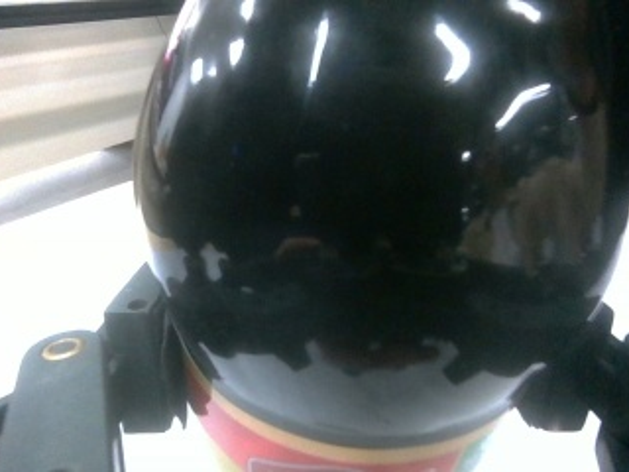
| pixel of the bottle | (372, 177) |
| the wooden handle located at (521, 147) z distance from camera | Not found. |
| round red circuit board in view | No. |
